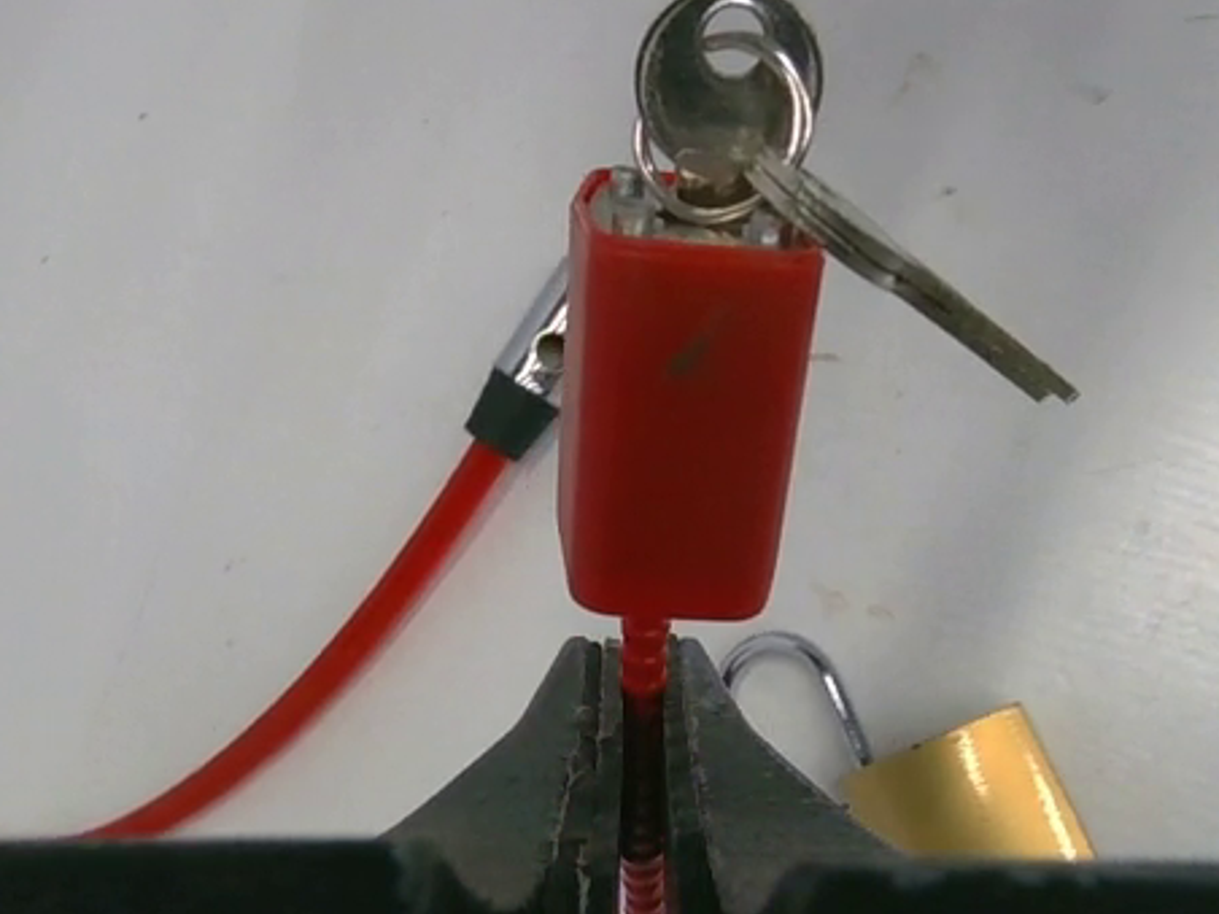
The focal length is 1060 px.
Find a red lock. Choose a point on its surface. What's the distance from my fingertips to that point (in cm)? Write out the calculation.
Where the fingertips would meet: at (646, 664), depth ≈ 14.9 cm
Red lock: at (689, 322), depth ≈ 7.7 cm
Ahead = object depth - fingertip depth = 7.7 - 14.9 = -7.2 cm
Right of the fingertips ≈ 0.3 cm
Down from the fingertips ≈ -3.4 cm
Total distance = √(ahead² + right² + down²) = √((-7.2)² + 0.3² + (-3.4)²) = 8.0 cm
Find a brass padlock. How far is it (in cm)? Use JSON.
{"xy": [977, 794], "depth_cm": 23.9}
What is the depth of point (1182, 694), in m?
0.24
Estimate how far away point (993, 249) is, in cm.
27.7
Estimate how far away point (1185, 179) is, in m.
0.26
